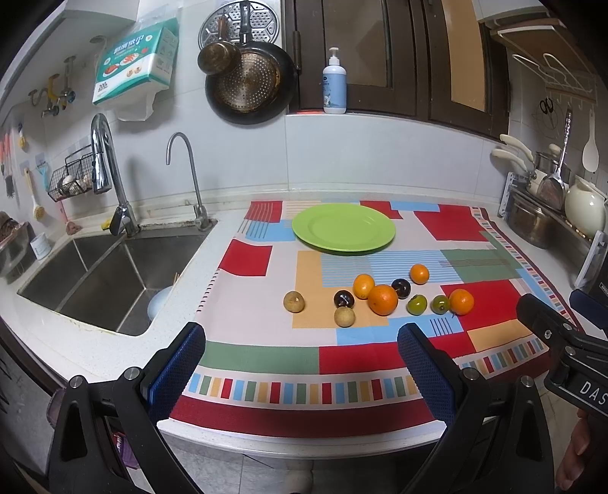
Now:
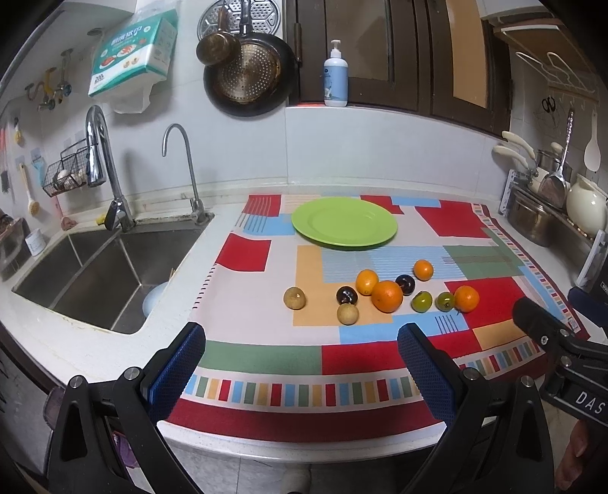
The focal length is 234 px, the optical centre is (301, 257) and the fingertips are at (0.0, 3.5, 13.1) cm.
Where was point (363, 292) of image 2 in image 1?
[360, 296]
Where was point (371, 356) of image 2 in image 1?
[367, 357]
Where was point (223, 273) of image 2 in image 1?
[226, 278]
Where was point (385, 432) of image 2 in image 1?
[383, 429]
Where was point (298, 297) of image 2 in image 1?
[297, 301]
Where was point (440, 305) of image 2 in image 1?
[435, 308]
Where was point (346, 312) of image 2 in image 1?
[343, 315]
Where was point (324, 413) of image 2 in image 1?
[321, 410]
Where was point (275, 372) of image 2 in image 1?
[275, 371]
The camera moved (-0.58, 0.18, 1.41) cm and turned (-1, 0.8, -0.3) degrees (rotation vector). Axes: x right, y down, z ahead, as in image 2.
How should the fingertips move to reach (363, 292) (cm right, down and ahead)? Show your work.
Match in image 1: (360, 296)
Lens distortion: small
Without the rotation = (360, 296) rotated by (1, -0.8, 0.3) degrees = (356, 292)
Disparity in x = 356 − 363 = -7 px, too small to triangulate
Depth ≈ 30.2 cm
Right of the camera ≈ 8.3 cm
Down from the camera ≈ 4.6 cm
Offset = (right, down, depth) − fingertips = (8.3, 4.6, 30.2) − (0.0, 3.5, 13.1) = (8.3, 1.1, 17.1) cm
Would the fingertips close on that exact spot? no
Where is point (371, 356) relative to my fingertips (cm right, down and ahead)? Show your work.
Match in image 1: (367, 357)
Lens distortion: small
Without the rotation = (367, 357) rotated by (1, -0.8, 0.3) degrees = (363, 352)
Disparity in x = 363 − 371 = -8 px, too small to triangulate
Depth ≈ 23.4 cm
Right of the camera ≈ 7.8 cm
Down from the camera ≈ 10.9 cm
Offset = (right, down, depth) − fingertips = (7.8, 10.9, 23.4) − (0.0, 3.5, 13.1) = (7.8, 7.4, 10.3) cm
Would the fingertips close on that exact spot? no
